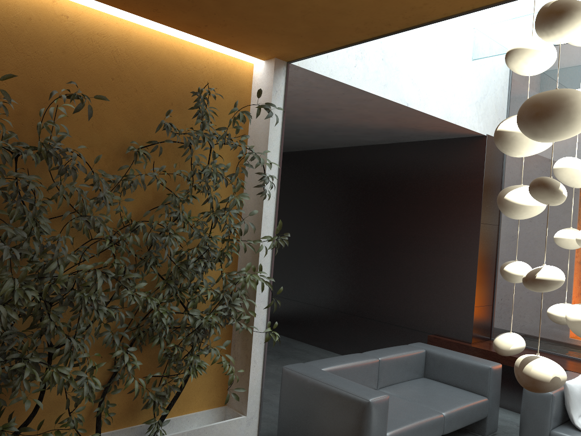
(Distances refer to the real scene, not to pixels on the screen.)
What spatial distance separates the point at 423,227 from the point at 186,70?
12.8 feet

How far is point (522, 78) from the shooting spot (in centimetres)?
600

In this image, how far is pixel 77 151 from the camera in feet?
8.87

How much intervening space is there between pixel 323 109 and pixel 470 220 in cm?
222

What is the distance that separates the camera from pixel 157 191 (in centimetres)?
335

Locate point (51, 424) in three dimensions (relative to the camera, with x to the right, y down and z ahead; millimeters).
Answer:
(-1405, 1218, 2963)

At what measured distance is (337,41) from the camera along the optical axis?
10.6 feet

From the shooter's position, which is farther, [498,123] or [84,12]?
[498,123]

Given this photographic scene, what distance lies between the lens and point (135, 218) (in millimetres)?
3256

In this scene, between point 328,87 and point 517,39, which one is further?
point 517,39

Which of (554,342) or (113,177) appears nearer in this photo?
(113,177)

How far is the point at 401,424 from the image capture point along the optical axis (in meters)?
3.74

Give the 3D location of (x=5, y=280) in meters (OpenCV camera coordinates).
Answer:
(-1.33, 0.29, 2.34)

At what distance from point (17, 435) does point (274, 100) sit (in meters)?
2.59

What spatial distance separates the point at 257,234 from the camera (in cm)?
366

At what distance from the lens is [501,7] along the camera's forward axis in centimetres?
497

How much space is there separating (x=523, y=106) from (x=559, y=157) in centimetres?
517

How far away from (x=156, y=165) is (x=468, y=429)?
370 cm

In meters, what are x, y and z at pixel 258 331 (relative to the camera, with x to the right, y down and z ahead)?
(-0.23, 0.83, 3.66)

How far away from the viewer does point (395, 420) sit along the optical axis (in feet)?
12.5

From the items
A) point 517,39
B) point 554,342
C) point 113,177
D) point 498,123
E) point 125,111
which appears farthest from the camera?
point 498,123

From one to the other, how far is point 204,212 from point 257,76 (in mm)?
1162

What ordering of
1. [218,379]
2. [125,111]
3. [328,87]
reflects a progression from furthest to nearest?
[328,87] > [218,379] > [125,111]
